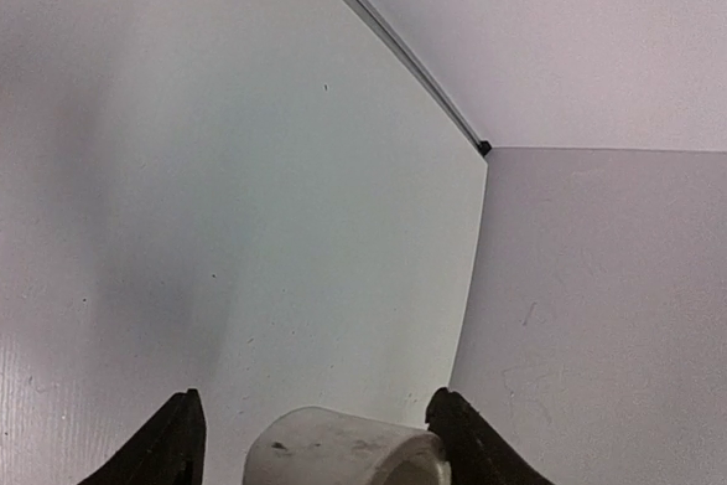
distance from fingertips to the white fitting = 0.7 inches
